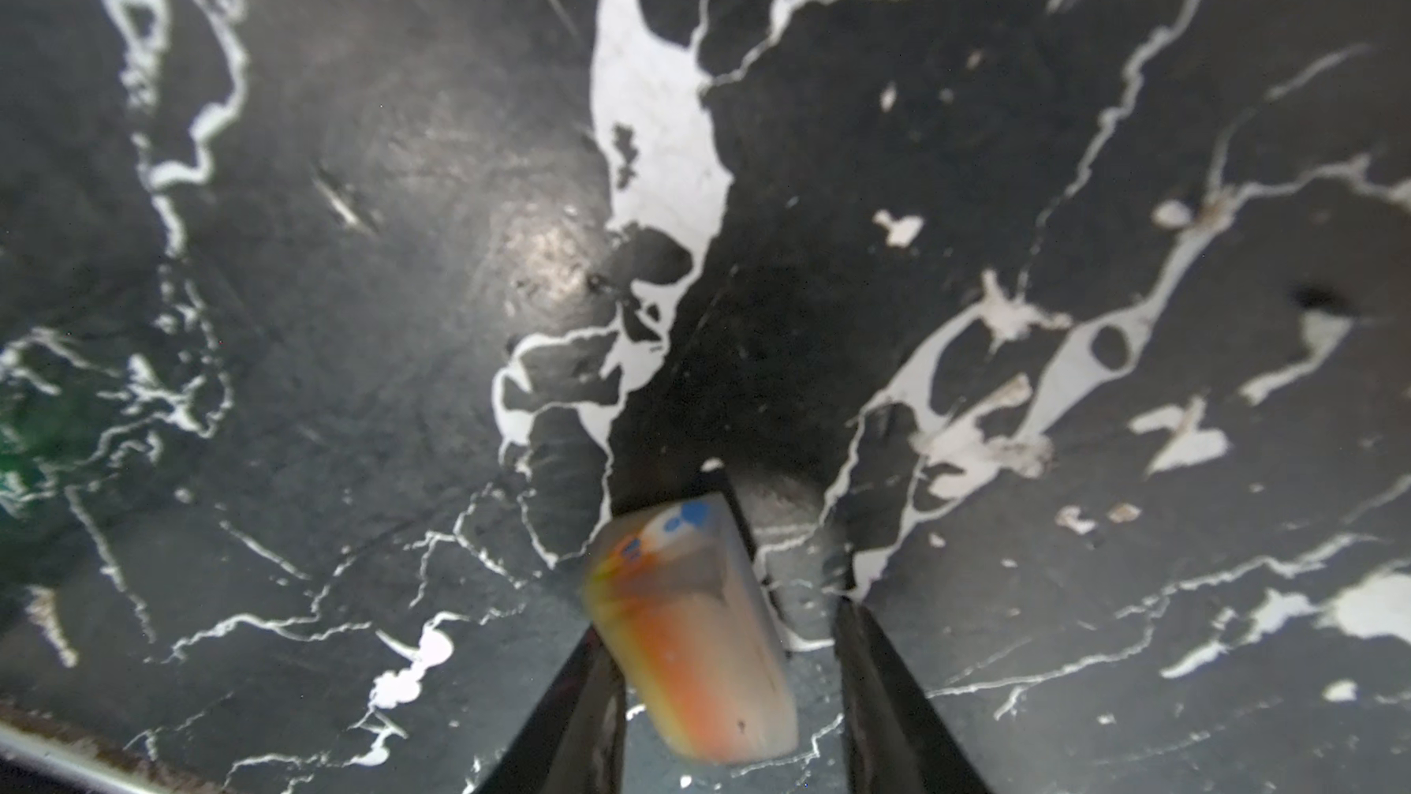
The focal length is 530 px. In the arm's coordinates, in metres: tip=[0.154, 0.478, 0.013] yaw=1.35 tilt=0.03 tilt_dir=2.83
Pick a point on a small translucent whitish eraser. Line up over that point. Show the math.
Small translucent whitish eraser: at (675, 604)
Going straight down, the gripper lands at: (740, 631)
Error right in the image ≈ -0.010 m
Error up in the image ≈ 0.021 m
Image right, in the arm's axes = (cos(yaw), sin(yaw)) = (cos(1.35), sin(1.35)) = (0.219, 0.976)
Image up, in the arm's axes = (-sin(yaw), cos(yaw)) = (-0.976, 0.219)
Move = error right * image right + error up * image up = -0.010 * (0.219, 0.976) + 0.021 * (-0.976, 0.219) = (-0.023, -0.005) m
Goal = tip + move = (0.154, 0.478) + (-0.023, -0.005) = (0.131, 0.473) m
Distance to move = sqrt((-0.023)^2 + (-0.005)^2) = 0.024 m
Lined up already (within 0.02 m)? 0.024 >= 0.02, so no
